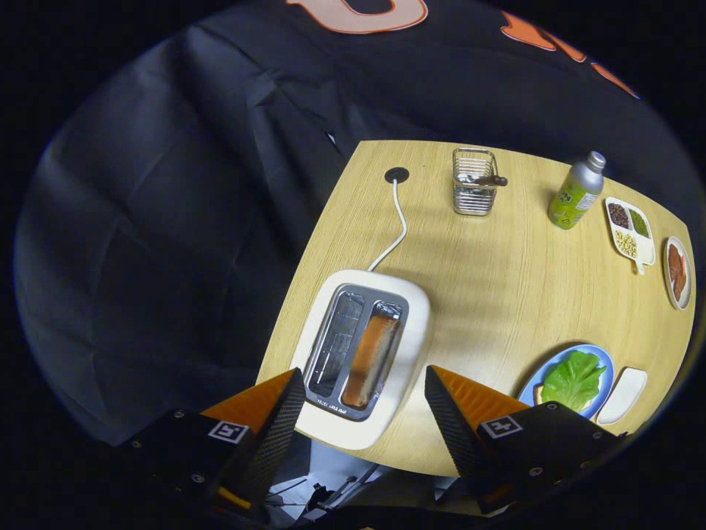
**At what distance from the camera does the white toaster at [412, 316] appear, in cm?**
22.0 cm

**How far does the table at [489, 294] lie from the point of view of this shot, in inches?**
13.7 in

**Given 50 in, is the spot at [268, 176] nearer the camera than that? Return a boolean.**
true

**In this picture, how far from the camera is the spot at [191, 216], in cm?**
50.9 cm

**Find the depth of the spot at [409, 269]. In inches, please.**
16.5 in

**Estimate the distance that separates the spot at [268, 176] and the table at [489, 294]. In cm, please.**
77.2 cm

